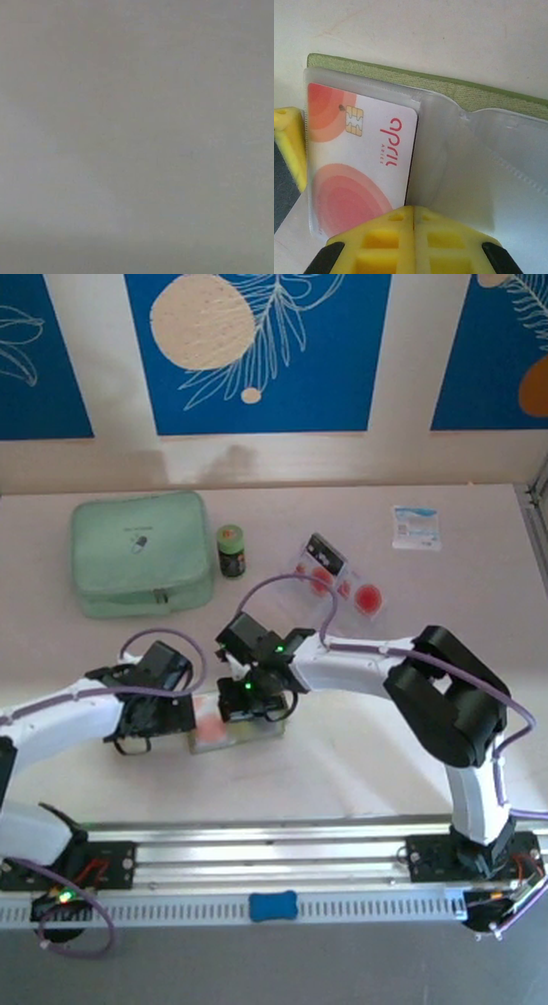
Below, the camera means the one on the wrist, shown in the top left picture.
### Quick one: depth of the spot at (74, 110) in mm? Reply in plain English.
From the lens, the spot at (74, 110) is about 90 millimetres away.

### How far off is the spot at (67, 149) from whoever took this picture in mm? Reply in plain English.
In camera coordinates, the spot at (67, 149) has a depth of 91 millimetres.

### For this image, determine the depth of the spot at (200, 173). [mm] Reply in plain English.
The estimated depth of the spot at (200, 173) from the camera is 95 millimetres.

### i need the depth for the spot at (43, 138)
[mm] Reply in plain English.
Judging by eye, the spot at (43, 138) is 90 millimetres from the camera.

